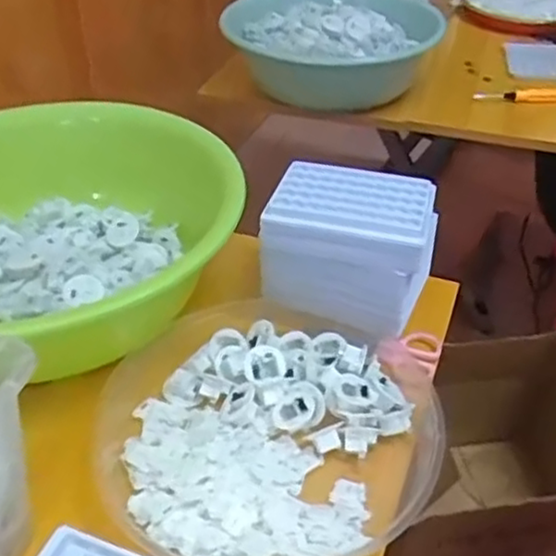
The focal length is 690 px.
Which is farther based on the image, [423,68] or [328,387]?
[423,68]

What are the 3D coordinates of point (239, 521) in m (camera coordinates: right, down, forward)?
(-0.024, 0.152, 0.441)

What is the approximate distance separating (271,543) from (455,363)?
61.0cm

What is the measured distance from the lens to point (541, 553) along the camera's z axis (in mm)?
913

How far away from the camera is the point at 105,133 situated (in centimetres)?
67.4

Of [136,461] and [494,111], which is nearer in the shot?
[136,461]

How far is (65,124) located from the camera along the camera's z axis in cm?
67.3

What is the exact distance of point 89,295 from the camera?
0.58 m

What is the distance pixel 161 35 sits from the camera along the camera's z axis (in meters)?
1.43

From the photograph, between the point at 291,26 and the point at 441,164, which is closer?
the point at 291,26

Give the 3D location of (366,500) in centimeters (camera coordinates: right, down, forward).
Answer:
(5.8, 14.5, 46.0)

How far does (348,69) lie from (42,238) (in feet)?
1.35

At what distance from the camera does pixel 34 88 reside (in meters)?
1.03

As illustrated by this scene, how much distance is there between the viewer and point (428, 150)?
1.09m

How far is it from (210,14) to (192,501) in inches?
50.92

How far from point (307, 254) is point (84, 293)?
7.42 inches

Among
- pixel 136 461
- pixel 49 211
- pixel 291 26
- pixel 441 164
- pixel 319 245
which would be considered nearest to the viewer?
pixel 136 461

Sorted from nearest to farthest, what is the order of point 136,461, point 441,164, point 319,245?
point 136,461 < point 319,245 < point 441,164

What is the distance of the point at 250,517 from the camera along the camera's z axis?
0.45 metres

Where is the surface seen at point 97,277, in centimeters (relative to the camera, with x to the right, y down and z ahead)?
(-15.7, -0.1, 60.7)

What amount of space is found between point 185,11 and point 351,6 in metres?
0.61

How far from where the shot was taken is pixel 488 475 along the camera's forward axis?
1.04 metres

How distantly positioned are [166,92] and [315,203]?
1082 mm
